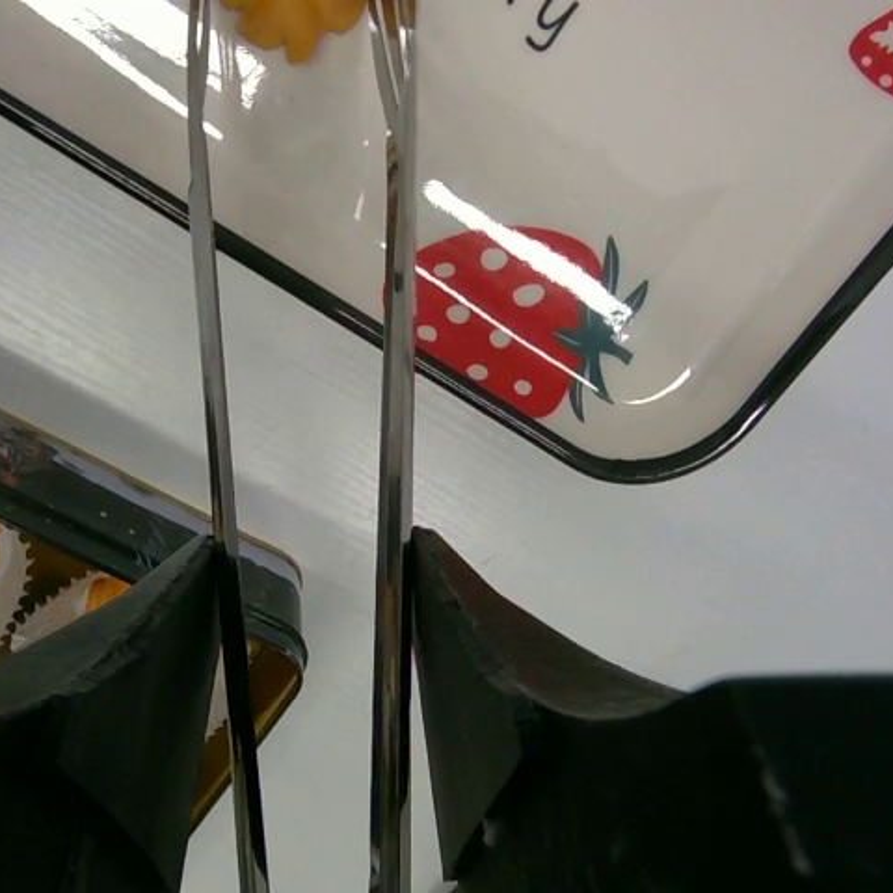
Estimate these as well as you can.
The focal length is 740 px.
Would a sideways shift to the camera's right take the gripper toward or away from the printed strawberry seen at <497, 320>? toward
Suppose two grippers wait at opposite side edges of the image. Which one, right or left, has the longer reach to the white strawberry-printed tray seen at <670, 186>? left
